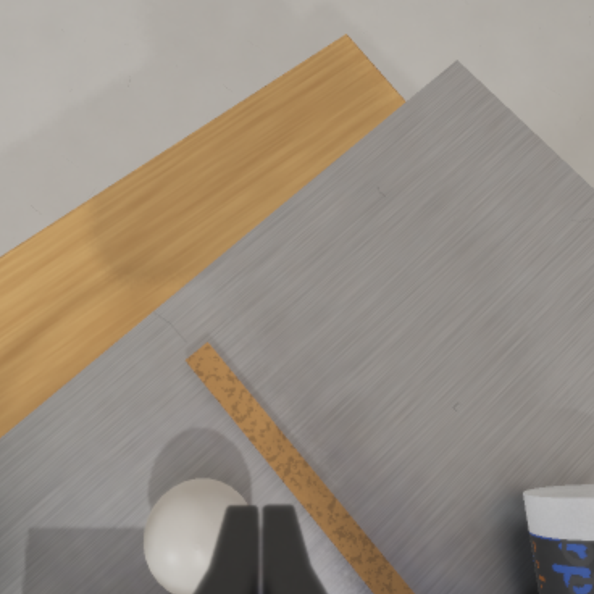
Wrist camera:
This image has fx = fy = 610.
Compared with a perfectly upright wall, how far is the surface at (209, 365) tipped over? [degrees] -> 90
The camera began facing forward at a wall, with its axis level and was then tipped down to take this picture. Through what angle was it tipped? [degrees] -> 76
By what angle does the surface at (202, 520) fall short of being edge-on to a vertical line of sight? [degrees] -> 66
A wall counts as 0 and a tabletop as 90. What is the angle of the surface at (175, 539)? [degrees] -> 67
